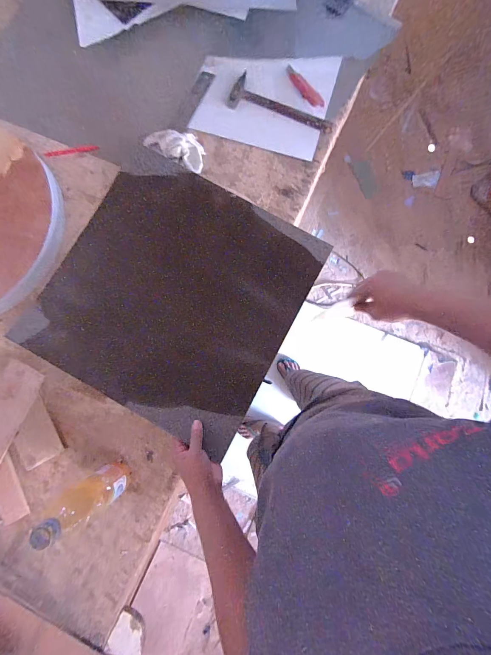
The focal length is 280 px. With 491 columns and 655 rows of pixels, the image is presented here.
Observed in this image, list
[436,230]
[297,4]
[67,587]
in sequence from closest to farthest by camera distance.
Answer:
[67,587] → [297,4] → [436,230]

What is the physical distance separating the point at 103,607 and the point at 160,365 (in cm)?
49.9

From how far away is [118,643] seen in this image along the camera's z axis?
1.831 feet

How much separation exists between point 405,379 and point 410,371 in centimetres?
4.2

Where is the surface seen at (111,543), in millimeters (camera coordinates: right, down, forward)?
(-278, 449, 591)

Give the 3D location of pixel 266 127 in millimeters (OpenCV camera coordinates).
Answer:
(53, -518, 736)

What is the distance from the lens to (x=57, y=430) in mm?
601

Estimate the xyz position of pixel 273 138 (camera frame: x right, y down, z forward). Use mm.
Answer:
(72, -487, 731)

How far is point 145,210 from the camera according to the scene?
0.593 meters

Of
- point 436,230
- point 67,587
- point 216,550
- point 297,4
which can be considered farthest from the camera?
point 436,230

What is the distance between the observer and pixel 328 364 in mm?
1519

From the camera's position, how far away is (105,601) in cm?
57.4

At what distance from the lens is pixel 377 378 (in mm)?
1432

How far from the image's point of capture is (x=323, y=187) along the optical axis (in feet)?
4.689

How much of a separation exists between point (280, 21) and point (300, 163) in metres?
0.385

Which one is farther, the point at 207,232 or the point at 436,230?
the point at 436,230

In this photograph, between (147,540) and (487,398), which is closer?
(147,540)

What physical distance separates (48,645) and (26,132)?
3.620 ft

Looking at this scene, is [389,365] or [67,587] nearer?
[67,587]

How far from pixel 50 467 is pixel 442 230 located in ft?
5.633

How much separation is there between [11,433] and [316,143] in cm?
95.5

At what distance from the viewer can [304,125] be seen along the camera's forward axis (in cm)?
72.5

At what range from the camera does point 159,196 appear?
0.603 meters
